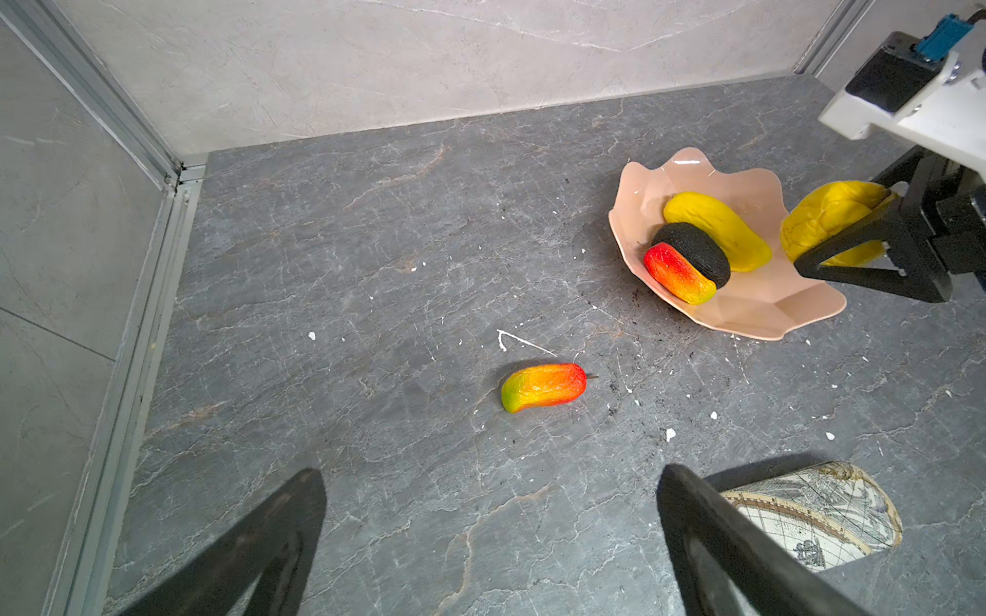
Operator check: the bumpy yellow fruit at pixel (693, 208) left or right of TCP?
right
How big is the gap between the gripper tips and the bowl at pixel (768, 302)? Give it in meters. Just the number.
0.447
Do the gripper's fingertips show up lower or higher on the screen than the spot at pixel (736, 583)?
higher
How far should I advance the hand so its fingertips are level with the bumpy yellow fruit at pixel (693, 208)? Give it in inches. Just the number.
13.5
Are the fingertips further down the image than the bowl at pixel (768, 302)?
yes
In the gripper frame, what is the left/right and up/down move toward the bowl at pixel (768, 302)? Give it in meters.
right 0.326, then down 0.098
